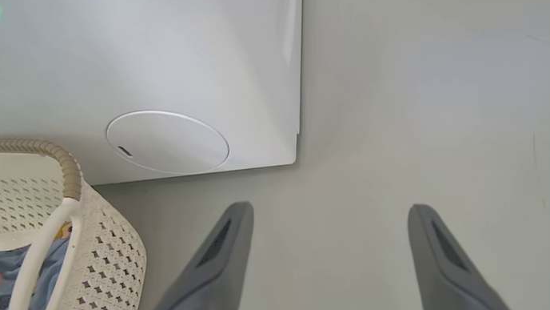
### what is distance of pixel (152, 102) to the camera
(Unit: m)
Around 0.321 m

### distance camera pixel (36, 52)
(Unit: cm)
Around 27.8 cm

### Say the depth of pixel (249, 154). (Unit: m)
Around 0.386 m

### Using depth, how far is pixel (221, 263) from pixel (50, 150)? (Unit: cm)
Around 30.2 cm

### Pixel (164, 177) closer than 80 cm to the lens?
Yep

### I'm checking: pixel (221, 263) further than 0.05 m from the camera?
Yep

